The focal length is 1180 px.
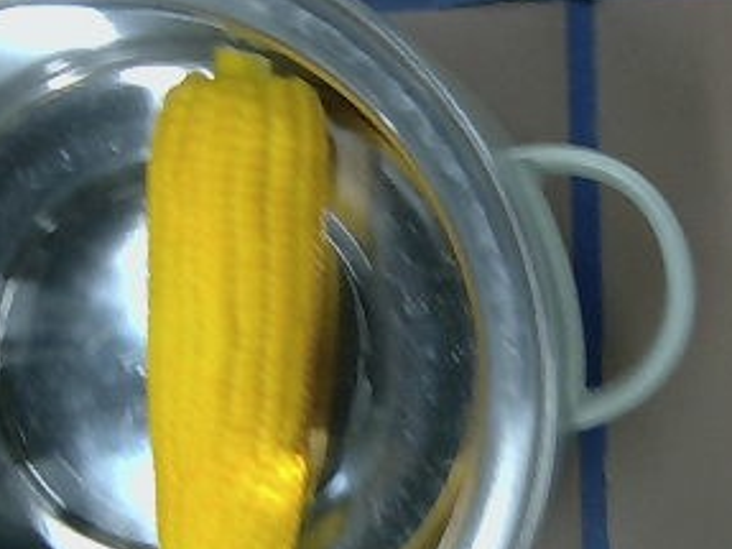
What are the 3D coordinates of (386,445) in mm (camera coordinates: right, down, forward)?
(6, 53, 364)

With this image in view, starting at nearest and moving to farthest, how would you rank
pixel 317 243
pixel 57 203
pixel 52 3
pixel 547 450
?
pixel 547 450 < pixel 52 3 < pixel 317 243 < pixel 57 203

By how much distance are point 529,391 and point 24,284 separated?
0.636 feet

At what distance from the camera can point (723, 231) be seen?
1.306 feet

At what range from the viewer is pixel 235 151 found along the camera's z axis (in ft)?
1.076

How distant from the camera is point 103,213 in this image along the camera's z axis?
399 millimetres

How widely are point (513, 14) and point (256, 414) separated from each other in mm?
169

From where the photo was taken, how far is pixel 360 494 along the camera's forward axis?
0.366 meters

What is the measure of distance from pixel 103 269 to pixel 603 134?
174mm

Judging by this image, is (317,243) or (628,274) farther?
(628,274)

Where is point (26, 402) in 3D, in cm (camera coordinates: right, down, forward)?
(-11.2, 4.3, 40.4)

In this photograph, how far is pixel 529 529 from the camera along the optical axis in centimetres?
27.4

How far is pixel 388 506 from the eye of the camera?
357 millimetres

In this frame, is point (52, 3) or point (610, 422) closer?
point (52, 3)

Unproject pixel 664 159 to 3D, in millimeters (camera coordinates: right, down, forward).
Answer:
(102, -40, 401)

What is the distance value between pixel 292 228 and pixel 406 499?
89mm

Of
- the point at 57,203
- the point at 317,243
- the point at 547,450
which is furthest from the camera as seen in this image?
the point at 57,203

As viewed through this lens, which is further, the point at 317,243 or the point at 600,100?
the point at 600,100

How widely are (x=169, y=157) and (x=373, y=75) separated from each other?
7.5 cm

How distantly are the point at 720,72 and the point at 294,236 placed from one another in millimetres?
164

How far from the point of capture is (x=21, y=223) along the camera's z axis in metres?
0.395

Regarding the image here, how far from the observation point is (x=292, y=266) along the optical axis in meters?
0.335

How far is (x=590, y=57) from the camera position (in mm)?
404
